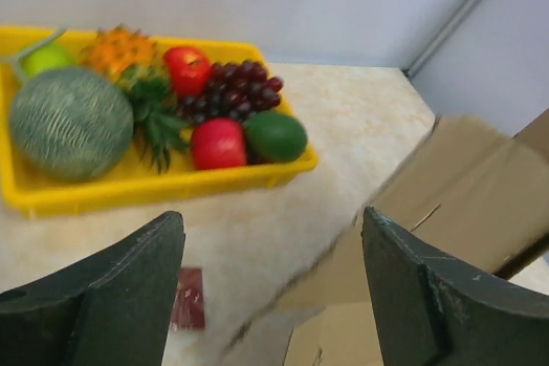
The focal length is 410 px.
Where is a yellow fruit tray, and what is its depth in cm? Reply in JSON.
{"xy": [133, 181], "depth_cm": 42.6}
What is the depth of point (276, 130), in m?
0.50
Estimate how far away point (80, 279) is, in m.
0.08
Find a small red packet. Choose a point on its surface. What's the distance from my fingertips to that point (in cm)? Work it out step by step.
Where the fingertips would meet: at (270, 219), depth: about 14.9 cm
Small red packet: at (187, 317), depth: about 42.5 cm
Forward = object depth - fingertip depth = 42.5 - 14.9 = 27.6 cm
Right of the fingertips: about -8.6 cm
Down from the fingertips: about 13.8 cm
Straight-line distance = sqrt(forward^2 + right^2 + down^2) = sqrt(27.6^2 + (-8.6)^2 + 13.8^2) = 32.0 cm
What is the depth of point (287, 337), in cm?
46.1
